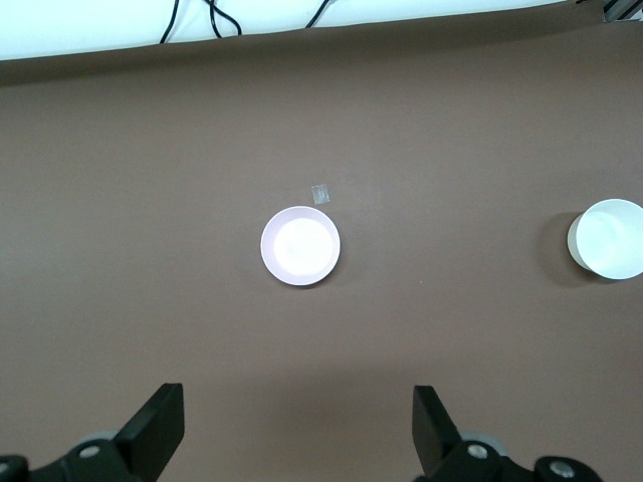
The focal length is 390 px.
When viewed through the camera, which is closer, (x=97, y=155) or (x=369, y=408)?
(x=369, y=408)

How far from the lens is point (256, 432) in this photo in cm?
61.2

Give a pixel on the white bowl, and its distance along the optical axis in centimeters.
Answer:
[610,238], 60.2 centimeters

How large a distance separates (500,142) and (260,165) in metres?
0.39

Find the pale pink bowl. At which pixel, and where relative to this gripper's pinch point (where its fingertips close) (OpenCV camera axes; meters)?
[299,246], offset (-0.029, -0.060, 0.463)

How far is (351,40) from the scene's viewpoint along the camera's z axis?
2.110 feet

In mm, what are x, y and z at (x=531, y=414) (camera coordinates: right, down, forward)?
(320, 261, 596)

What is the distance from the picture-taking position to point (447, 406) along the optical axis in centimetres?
60.1

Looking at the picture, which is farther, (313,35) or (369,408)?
(313,35)

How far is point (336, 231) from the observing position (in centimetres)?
61.7

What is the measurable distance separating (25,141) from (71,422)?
47.5 centimetres

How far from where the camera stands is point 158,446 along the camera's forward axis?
12.6cm

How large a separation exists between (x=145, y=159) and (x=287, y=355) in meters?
0.40

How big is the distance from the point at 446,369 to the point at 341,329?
0.17m

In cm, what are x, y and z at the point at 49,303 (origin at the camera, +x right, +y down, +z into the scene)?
(-45.5, 9.7, 63.8)

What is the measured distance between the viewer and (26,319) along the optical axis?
638 millimetres

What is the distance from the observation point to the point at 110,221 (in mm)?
642

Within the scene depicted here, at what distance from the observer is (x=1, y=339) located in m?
0.64
